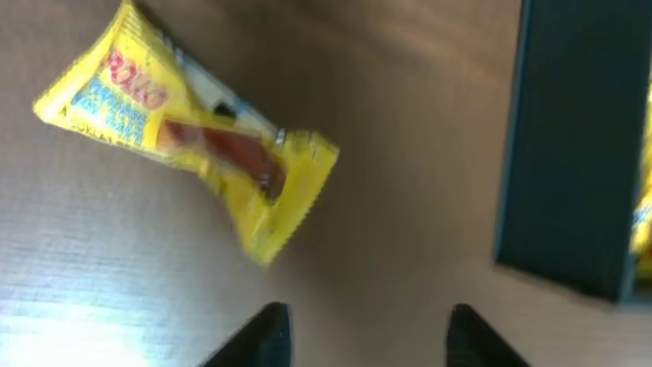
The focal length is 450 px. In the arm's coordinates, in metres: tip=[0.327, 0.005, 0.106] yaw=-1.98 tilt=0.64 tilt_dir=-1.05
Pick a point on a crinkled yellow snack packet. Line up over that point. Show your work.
Crinkled yellow snack packet: pixel (134, 97)
Going straight down, the gripper lands at: (277, 264)
Offset right in the image ≈ -0.050 m
Offset up in the image ≈ 0.060 m
Image right, in the arm's axes = (cos(yaw), sin(yaw)) = (cos(-1.98), sin(-1.98)) = (-0.398, -0.917)
Image up, in the arm's axes = (-sin(yaw), cos(yaw)) = (0.917, -0.398)
Move = offset right * image right + offset up * image up = -0.050 * (-0.398, -0.917) + 0.060 * (0.917, -0.398) = (0.075, 0.022) m
Goal = tip + move = (0.327, 0.005) + (0.075, 0.022) = (0.402, 0.027) m
Length of the move = sqrt(0.075^2 + 0.022^2) = 0.078 m
Lined up before the move (within 0.02 m)? 0.078 >= 0.02, so no
